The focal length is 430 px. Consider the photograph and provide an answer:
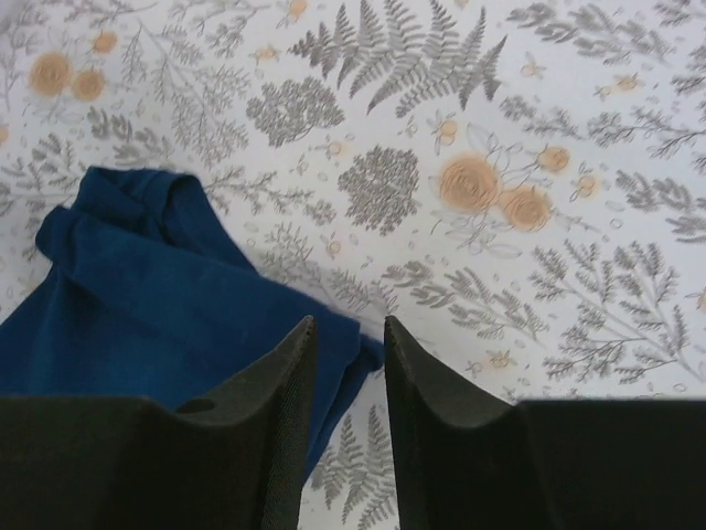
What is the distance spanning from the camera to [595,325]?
26.8 cm

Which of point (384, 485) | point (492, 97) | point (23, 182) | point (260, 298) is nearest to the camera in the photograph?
point (260, 298)

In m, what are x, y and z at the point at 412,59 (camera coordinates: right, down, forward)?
(0.042, -0.152, 0.311)

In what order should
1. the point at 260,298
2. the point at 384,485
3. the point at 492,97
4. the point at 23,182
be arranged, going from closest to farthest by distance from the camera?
1. the point at 260,298
2. the point at 384,485
3. the point at 492,97
4. the point at 23,182

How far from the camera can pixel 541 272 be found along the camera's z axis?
27.8 centimetres

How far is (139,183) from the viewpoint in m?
0.318

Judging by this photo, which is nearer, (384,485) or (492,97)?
(384,485)

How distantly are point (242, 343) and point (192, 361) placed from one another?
4.8 centimetres

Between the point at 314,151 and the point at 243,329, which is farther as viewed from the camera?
the point at 314,151

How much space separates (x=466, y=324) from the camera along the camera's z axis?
0.281m

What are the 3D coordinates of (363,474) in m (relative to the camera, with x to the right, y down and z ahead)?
(0.007, 0.133, 0.280)

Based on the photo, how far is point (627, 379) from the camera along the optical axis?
0.262 metres

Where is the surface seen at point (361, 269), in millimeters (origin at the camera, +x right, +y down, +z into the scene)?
(5, 0, 297)

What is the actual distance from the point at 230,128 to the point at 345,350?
19.8 centimetres

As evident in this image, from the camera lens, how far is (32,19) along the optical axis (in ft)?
1.224

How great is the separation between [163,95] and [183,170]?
2.63 inches

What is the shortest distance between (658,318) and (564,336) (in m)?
0.056

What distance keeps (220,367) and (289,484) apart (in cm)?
19.7

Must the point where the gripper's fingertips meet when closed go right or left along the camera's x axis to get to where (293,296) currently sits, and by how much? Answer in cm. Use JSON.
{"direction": "left", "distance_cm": 3.3}

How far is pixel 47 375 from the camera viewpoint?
0.909 ft

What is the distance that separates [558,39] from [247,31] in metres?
0.230

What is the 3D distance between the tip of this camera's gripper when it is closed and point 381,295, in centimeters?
14.5

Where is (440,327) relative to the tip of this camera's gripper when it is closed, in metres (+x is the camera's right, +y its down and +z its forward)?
(0.058, 0.018, 0.135)

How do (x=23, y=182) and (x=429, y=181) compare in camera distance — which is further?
(x=23, y=182)

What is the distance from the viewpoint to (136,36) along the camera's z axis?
35.3 centimetres

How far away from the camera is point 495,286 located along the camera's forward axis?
0.281 meters

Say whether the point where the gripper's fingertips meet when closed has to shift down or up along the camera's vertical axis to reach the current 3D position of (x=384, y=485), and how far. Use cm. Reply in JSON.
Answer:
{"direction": "down", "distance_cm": 11.9}
